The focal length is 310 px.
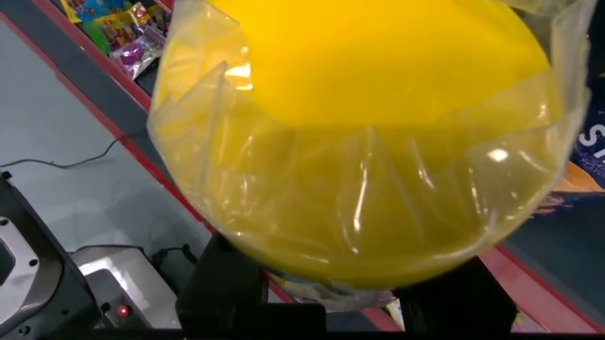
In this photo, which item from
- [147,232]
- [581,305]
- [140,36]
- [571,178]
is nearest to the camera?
[571,178]

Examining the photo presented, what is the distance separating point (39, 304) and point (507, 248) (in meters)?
0.480

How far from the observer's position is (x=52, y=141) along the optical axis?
1173 millimetres

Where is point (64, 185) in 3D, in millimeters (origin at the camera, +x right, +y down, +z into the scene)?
(-871, 50, 1143)

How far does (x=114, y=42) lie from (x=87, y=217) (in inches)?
25.74

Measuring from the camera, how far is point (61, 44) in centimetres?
117.5

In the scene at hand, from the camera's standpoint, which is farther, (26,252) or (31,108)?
(31,108)

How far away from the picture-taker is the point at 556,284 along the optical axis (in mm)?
295

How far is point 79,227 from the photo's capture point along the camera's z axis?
1.103m

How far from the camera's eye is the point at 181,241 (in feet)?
3.715

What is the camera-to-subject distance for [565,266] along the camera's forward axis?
0.303m

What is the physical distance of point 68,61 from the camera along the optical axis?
1.197 metres

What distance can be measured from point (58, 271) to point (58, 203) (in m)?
0.985

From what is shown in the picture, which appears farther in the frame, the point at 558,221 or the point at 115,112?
the point at 115,112

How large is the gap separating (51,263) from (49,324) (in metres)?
0.062

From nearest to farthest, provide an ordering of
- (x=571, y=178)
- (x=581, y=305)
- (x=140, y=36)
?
(x=571, y=178)
(x=581, y=305)
(x=140, y=36)

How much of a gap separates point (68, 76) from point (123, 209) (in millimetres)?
551

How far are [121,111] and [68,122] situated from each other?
23.6 centimetres

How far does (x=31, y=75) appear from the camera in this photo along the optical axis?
1236mm

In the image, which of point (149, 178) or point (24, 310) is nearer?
point (24, 310)

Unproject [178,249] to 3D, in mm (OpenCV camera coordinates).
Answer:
(-444, 280, 1120)

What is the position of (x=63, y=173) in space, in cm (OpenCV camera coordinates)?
(-88.5, 0.5, 115.6)

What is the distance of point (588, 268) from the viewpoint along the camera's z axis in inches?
12.12
